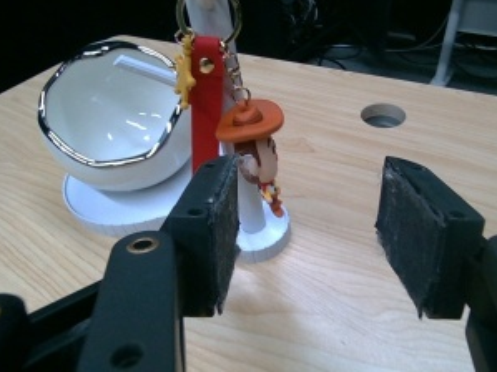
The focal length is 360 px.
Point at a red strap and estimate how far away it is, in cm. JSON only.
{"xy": [206, 93], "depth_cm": 18.4}
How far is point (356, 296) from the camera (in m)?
0.252
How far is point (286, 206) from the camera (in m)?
0.322
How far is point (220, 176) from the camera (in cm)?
9.2
